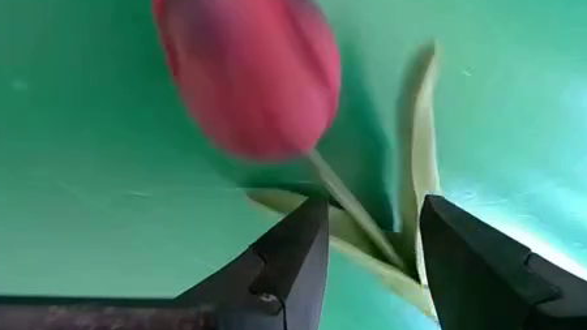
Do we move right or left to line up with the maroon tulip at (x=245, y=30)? left
